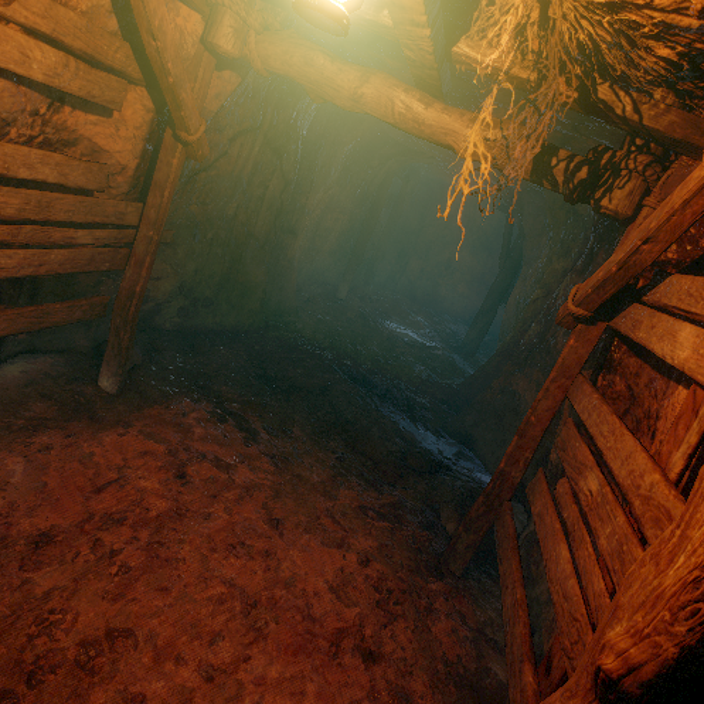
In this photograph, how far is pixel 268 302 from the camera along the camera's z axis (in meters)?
9.57

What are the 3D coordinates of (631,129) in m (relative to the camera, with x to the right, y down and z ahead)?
(1.99, -1.59, 3.10)

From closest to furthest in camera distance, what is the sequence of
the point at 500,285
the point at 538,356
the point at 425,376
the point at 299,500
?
the point at 299,500, the point at 538,356, the point at 425,376, the point at 500,285

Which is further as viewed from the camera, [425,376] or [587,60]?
[425,376]

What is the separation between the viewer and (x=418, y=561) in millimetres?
4398

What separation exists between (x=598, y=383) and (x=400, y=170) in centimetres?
1075

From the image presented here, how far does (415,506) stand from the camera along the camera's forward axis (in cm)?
541

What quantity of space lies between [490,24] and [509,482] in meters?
3.61

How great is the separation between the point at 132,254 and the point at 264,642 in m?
3.74

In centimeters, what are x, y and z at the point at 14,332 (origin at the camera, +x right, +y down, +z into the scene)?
(-286, -18, 397)

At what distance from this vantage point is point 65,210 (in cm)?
386

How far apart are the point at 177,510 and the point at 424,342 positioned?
9076 millimetres

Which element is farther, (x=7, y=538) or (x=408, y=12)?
(x=7, y=538)

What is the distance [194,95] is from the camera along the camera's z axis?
418cm

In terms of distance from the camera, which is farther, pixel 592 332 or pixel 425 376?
pixel 425 376

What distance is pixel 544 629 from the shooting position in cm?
372

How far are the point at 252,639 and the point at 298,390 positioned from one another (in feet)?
12.7

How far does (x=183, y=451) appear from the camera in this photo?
179 inches

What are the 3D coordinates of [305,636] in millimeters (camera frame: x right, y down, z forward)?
(-334, 2064, 3400)

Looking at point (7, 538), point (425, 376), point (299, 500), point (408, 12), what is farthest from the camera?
point (425, 376)

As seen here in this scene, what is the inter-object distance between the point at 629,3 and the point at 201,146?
141 inches

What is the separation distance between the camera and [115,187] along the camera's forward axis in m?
4.58

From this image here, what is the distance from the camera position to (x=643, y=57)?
2.47 meters
